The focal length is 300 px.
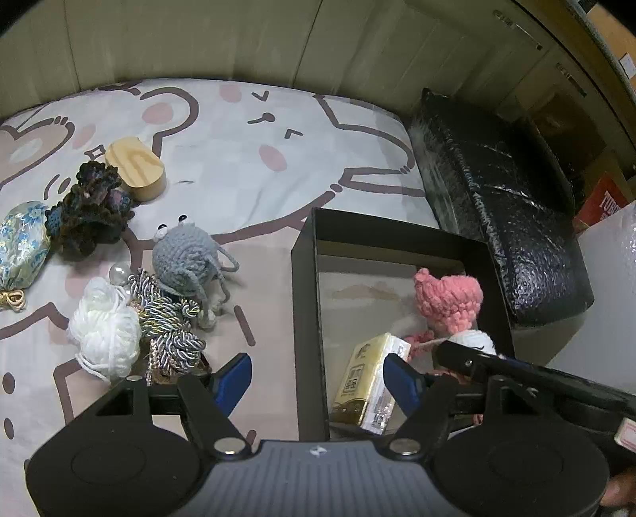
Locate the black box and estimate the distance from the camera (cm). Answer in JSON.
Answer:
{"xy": [304, 302], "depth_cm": 22.3}

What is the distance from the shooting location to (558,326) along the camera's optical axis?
40.5 centimetres

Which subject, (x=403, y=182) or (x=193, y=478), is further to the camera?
(x=403, y=182)

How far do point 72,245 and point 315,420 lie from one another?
0.243 m

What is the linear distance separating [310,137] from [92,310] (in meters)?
0.313

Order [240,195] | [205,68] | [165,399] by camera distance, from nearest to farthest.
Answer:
[165,399] < [240,195] < [205,68]

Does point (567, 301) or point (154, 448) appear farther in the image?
point (567, 301)

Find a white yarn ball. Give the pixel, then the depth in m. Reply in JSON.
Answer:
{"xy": [104, 328], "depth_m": 0.152}

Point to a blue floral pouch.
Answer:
(22, 247)

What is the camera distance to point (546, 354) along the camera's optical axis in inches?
16.61

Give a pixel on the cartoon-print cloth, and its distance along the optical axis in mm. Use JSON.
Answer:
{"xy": [239, 131], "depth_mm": 314}

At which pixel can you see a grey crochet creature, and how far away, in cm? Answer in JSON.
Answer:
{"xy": [187, 259], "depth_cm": 19.2}

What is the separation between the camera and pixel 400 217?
336mm

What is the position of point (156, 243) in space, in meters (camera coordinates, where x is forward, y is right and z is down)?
(0.193, -0.118, -0.034)

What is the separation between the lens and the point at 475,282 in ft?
0.696

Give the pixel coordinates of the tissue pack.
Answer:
[368, 384]

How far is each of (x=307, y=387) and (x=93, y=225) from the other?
0.719 feet

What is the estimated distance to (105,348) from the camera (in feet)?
0.489

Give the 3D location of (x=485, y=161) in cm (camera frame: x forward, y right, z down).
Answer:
(31.4, 22.0, -16.7)

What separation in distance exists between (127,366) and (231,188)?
0.200 m

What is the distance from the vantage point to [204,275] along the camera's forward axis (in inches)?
8.01

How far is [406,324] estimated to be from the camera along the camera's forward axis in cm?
28.6

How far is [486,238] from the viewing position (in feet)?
0.926
